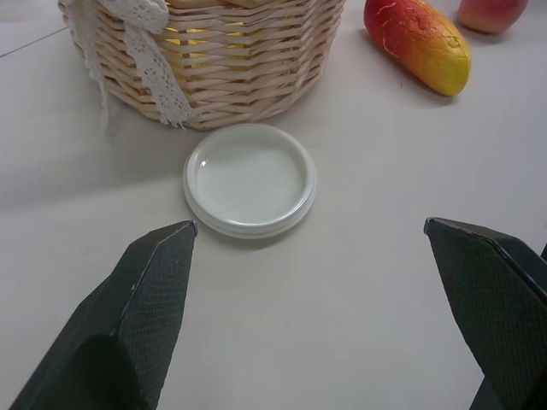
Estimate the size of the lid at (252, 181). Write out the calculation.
True span ≈ 8.4 cm
Edges: (184, 181), (316, 181)
Span in pixels = 316 - 184 = 132 px
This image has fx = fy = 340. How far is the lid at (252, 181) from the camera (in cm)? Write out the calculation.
Distance = focal length · true span / span in pixels = 340 · 8.4 / 132 = 21.6 cm
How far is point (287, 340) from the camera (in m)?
0.172
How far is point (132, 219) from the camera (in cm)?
20.5
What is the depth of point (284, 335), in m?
0.174
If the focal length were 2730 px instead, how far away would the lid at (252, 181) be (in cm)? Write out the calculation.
Distance = focal length · true span / span in pixels = 2730 · 8.4 / 132 = 173.7 cm
